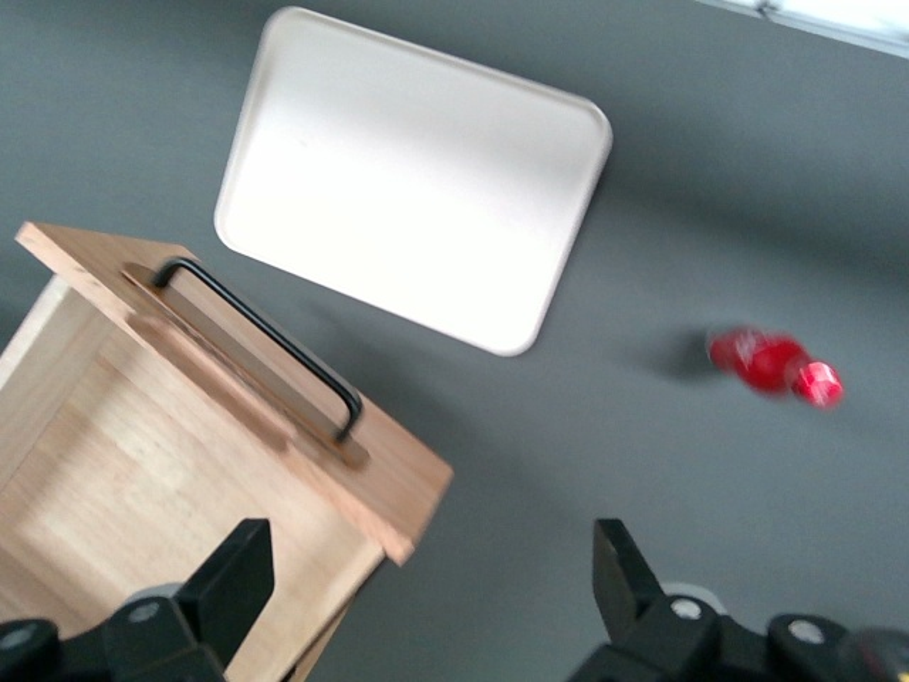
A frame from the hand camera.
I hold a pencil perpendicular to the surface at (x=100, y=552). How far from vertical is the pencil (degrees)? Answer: 3
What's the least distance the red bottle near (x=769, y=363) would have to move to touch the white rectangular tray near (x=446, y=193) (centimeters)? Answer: 16.4
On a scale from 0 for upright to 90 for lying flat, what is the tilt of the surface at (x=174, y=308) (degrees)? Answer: 0
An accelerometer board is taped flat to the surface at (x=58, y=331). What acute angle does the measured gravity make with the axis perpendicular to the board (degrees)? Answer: 80
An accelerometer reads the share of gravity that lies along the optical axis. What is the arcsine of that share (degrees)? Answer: 80
